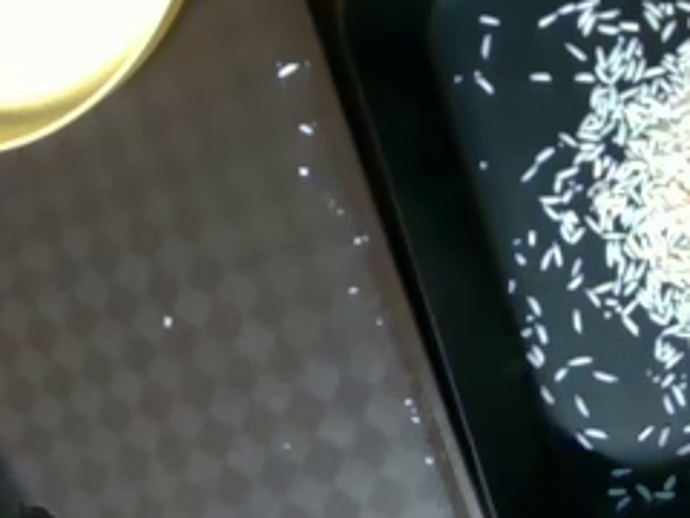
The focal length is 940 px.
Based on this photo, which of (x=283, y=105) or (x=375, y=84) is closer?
(x=375, y=84)

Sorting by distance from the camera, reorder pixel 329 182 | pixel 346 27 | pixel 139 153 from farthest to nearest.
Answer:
pixel 139 153, pixel 329 182, pixel 346 27

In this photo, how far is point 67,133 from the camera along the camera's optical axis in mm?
334

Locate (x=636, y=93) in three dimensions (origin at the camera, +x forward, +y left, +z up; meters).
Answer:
(0.253, -0.082, 0.047)

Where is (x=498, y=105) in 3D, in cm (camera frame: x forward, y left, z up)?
(27.1, -4.6, 4.5)

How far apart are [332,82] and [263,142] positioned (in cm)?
3.0

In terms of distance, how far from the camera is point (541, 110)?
0.265 m

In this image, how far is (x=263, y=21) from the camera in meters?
0.298

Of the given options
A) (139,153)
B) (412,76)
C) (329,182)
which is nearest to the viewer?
(412,76)

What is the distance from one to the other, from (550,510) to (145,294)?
153 mm

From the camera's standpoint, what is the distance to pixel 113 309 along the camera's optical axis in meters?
0.336

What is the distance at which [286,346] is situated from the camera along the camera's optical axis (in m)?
0.310

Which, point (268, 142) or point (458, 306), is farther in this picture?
point (268, 142)

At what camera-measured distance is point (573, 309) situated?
269 millimetres

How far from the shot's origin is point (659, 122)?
0.822 feet

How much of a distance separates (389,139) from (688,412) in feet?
0.382

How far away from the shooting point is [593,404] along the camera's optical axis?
270mm

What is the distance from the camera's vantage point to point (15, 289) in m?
0.352

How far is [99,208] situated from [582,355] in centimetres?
17.0

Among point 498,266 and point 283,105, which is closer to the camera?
point 498,266

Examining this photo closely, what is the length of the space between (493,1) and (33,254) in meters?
0.184

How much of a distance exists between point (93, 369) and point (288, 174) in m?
0.103

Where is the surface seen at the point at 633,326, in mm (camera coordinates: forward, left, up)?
(261, -84, -20)
